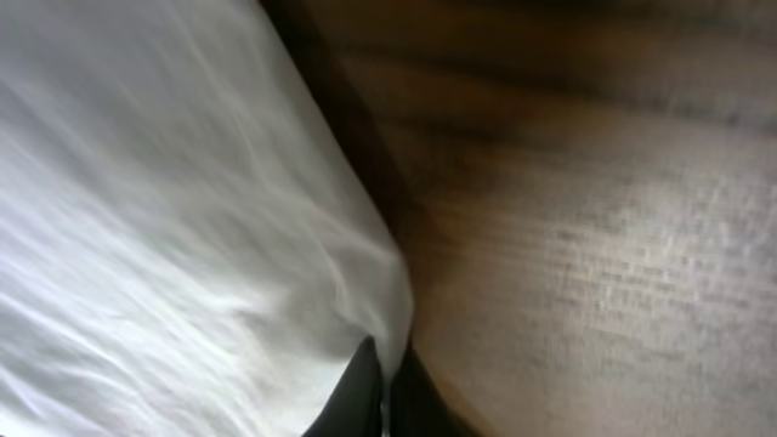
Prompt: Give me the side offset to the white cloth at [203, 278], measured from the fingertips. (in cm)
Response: 4.6 centimetres to the left

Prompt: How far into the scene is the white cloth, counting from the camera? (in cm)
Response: 9.9 centimetres

